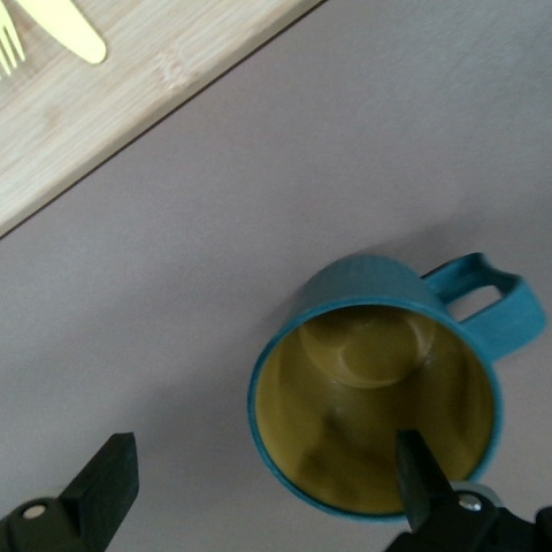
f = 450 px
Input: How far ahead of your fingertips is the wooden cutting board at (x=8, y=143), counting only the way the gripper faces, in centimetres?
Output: 7.3 centimetres
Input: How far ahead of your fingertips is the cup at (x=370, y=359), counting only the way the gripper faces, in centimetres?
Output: 6.1 centimetres
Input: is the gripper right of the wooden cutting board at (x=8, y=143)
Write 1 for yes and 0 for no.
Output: 1
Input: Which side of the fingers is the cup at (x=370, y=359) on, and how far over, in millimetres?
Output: 49 millimetres right
